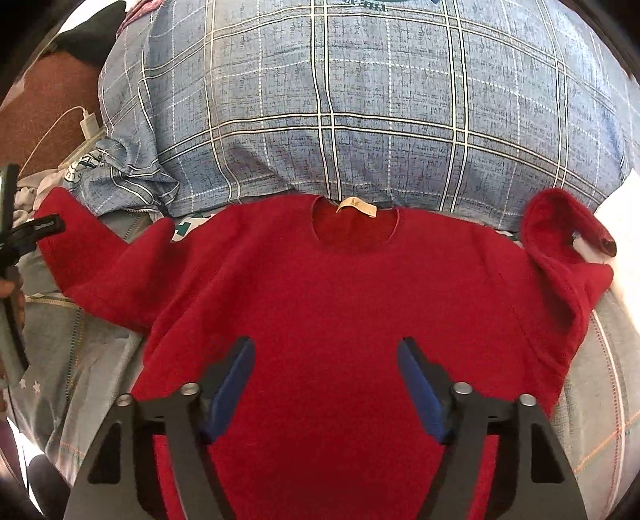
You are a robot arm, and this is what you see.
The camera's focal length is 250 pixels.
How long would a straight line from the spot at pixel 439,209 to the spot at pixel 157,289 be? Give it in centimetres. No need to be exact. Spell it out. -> thirty-three centimetres
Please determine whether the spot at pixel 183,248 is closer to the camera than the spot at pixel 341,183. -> yes
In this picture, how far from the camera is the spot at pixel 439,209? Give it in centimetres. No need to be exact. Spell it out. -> twenty-eight centimetres
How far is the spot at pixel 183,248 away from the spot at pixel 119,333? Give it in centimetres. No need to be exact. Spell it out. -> thirteen centimetres
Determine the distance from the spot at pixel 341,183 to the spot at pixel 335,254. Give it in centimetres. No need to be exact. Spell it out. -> eleven centimetres
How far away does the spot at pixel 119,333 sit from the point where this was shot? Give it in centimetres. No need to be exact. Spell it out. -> twenty centimetres
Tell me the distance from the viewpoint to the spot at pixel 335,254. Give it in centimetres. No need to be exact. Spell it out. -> twenty-two centimetres
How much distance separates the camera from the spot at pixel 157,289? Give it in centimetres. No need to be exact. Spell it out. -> nineteen centimetres
